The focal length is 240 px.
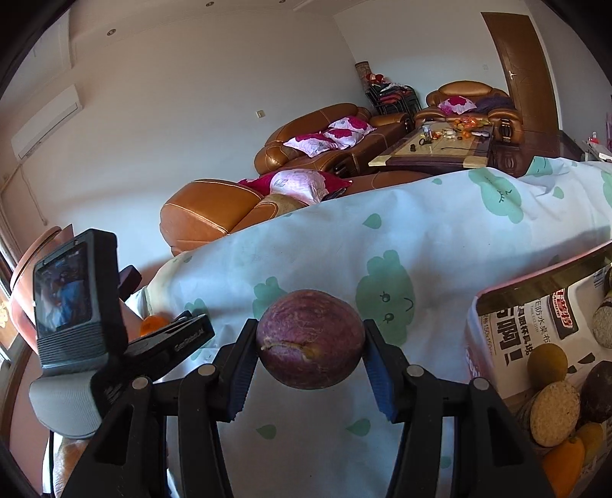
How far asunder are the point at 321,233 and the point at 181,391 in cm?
14.8

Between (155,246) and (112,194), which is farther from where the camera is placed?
(155,246)

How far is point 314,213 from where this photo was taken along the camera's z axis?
196 millimetres

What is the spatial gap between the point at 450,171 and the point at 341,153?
1.090m

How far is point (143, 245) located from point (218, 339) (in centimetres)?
211.5

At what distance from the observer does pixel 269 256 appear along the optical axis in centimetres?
19.7

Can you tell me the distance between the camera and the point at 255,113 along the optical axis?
7.322 feet

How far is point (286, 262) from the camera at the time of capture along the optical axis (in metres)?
0.189

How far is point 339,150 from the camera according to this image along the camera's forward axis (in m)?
2.010

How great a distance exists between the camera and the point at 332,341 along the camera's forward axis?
3.53 inches

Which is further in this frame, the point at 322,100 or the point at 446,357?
the point at 322,100

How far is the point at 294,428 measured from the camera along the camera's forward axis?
125 mm

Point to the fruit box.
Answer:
(533, 342)

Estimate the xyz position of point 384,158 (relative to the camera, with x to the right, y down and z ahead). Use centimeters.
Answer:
(50.8, -70.0, 140.1)

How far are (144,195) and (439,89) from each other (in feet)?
13.591

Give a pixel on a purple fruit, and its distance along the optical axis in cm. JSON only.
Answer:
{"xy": [310, 338], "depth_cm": 8.9}

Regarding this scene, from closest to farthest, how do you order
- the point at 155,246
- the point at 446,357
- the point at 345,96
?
the point at 446,357
the point at 155,246
the point at 345,96

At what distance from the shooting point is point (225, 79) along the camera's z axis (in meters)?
1.863

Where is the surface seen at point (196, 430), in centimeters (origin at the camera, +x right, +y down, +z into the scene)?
(-3.0, 4.4, 4.5)
